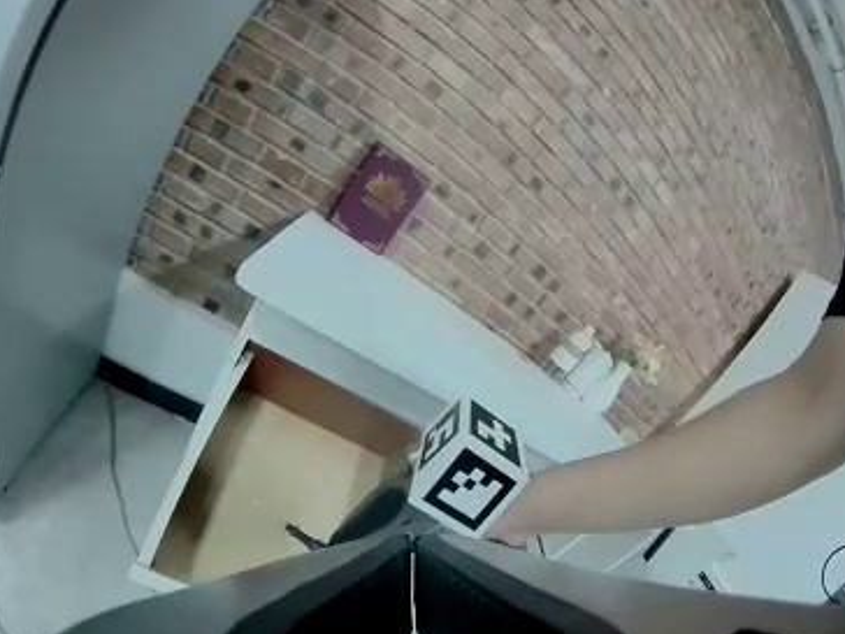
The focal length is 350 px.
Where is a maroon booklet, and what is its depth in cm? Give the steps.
Location: (384, 191)
Edges: (352, 180), (405, 218)
Span in the image = √((405 − 352)² + (218 − 180)²) = 65 px
Physical span ≈ 15.2 cm
Depth = focal length × physical span ÷ span in the image = 350 × 15.2 ÷ 65 = 81.8 cm
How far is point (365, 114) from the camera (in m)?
0.705
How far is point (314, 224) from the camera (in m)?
0.678
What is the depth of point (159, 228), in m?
0.742
